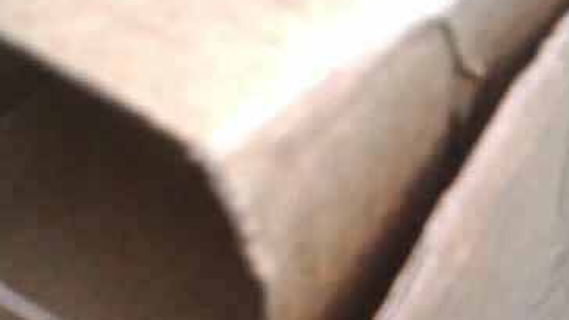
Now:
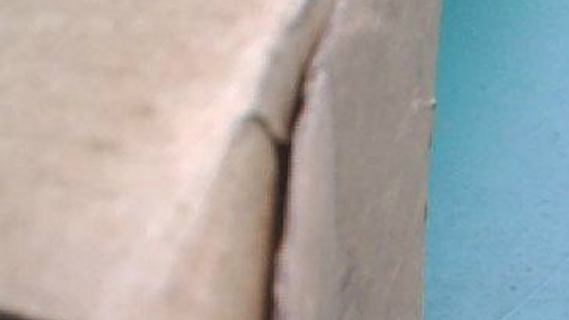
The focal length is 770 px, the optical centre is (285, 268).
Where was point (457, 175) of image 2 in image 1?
out of view
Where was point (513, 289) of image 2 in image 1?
out of view
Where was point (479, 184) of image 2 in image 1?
out of view
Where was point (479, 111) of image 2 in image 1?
out of view
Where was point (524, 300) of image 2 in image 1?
out of view
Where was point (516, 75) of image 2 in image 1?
out of view
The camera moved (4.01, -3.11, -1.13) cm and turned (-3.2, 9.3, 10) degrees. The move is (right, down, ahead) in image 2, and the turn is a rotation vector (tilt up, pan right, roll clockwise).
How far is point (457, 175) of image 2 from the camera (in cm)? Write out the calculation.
In image 1: out of view, so can't triangulate
Depth ~ 30.2 cm
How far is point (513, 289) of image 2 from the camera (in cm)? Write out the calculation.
In image 1: out of view, so can't triangulate
Depth ~ 27.7 cm
